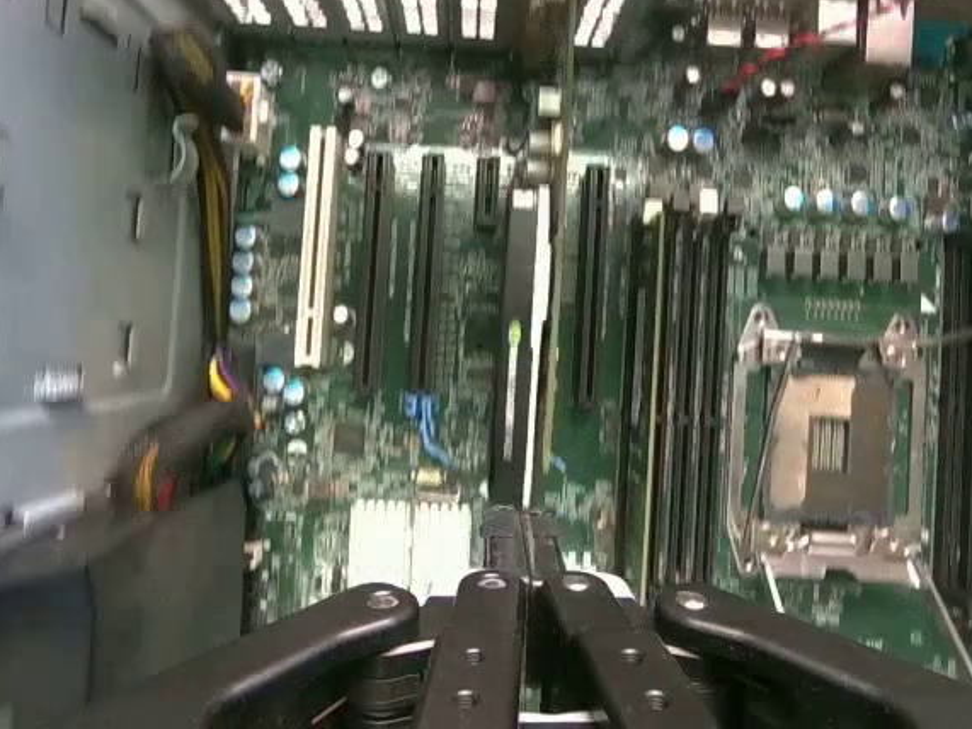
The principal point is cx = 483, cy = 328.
Could you estimate the x, y, z coordinates of the CPU socket relative to the camera? I'd like them in cm, and the axes are x right, y down, z forward.
=> (13.0, 5.8, 25.4)
